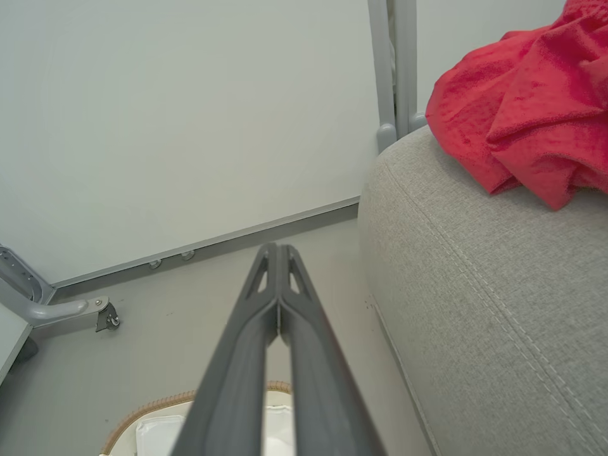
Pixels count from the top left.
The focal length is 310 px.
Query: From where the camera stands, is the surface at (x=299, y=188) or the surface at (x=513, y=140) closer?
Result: The surface at (x=513, y=140).
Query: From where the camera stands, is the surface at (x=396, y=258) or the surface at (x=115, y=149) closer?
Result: The surface at (x=396, y=258).
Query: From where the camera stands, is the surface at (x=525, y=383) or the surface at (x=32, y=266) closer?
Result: The surface at (x=525, y=383).
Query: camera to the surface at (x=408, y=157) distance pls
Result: ~342 mm.
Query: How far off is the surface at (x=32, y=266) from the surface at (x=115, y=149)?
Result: ~428 mm.
